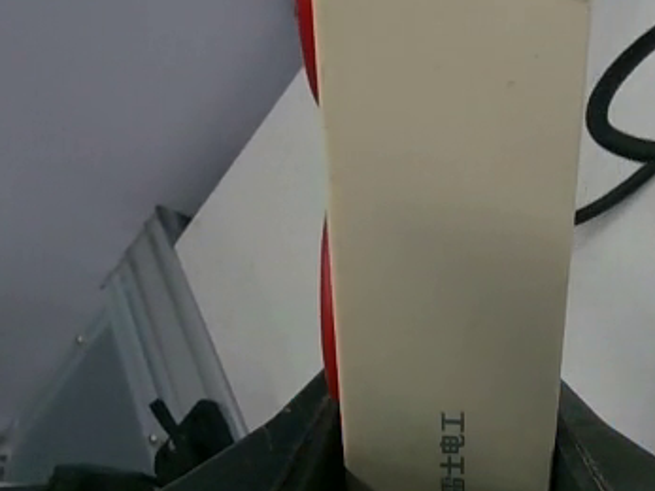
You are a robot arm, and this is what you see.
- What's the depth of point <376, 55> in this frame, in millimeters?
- It's roughly 81 millimeters from the lens.
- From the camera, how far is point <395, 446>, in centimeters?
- It's roughly 10.0 centimeters from the lens.
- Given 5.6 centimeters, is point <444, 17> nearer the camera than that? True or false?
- False
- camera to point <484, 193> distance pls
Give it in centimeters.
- Point <484, 193> sits about 8.5 centimeters away.
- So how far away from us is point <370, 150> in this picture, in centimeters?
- The camera is 8.5 centimeters from point <370, 150>.
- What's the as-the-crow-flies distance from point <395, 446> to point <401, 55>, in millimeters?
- It comes to 51 millimeters.
